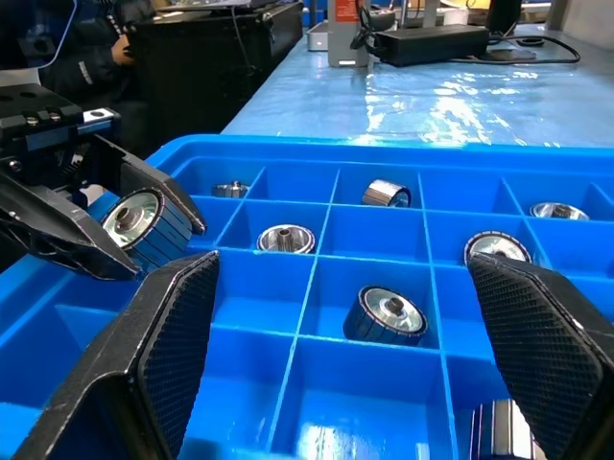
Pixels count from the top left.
Tell me how far into the scene the spot at pixel (608, 240) sits, measured from the camera.
Options: 4.1 inches | 7.5 inches
Answer:
7.5 inches
Guess how far the spot at pixel (316, 443) is from the lens.
Options: 5.6 inches | 2.9 inches | 11.0 inches
Answer:
5.6 inches
Does the camera see the spot at pixel (550, 108) from a shorter distance than the spot at pixel (410, 279)?
Options: Yes | No
Answer:
No
How far off is the spot at pixel (325, 442) from whoever took this picture?
Options: 8.8 inches | 5.6 inches
Answer:
5.6 inches
Which is nearer in depth, the spot at pixel (49, 184) or the spot at pixel (450, 195)?
Options: the spot at pixel (450, 195) | the spot at pixel (49, 184)
Answer:
the spot at pixel (49, 184)
